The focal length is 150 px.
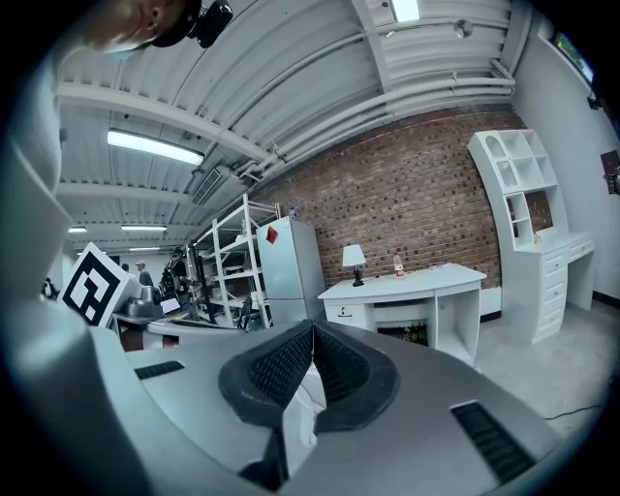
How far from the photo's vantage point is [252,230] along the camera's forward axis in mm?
2106

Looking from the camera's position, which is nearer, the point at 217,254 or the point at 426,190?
the point at 426,190

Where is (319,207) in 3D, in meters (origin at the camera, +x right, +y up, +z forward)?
(0.075, 0.570, 1.911)

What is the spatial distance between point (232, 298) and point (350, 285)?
198.5 cm

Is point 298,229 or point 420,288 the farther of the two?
point 298,229

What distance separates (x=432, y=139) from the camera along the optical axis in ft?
3.756

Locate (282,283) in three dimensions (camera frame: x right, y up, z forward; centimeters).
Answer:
(-32.8, -34.8, 149.1)

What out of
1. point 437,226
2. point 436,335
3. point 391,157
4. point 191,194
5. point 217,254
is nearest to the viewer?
point 436,335

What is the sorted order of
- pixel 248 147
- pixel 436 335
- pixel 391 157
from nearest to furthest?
pixel 436 335 → pixel 391 157 → pixel 248 147

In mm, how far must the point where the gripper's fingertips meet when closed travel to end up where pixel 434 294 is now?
1046

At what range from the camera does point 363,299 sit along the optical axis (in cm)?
100.5

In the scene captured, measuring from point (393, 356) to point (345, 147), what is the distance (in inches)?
86.58

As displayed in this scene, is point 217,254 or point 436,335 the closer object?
point 436,335

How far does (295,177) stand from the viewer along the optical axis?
209.0cm

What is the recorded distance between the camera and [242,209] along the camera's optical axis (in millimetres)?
1719

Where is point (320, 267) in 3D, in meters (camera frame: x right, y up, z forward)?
(0.082, -0.221, 1.812)

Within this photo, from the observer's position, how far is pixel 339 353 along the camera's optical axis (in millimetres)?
82

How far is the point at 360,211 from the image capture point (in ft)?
5.381

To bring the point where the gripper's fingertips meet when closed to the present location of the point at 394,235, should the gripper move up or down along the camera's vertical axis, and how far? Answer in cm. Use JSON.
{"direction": "up", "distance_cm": 20.9}

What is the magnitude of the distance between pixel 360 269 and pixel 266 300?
118.9 cm

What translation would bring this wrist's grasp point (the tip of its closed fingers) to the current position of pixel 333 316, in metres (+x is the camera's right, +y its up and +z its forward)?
(0.170, -0.485, 1.016)

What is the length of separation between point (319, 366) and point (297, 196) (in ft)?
7.188

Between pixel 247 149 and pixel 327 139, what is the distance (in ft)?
3.687

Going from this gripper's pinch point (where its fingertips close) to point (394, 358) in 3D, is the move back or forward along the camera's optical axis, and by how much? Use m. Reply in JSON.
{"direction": "back", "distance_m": 0.052}

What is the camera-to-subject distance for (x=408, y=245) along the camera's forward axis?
139.3cm

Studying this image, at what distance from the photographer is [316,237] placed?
1.947 metres

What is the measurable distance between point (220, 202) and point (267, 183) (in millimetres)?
1231
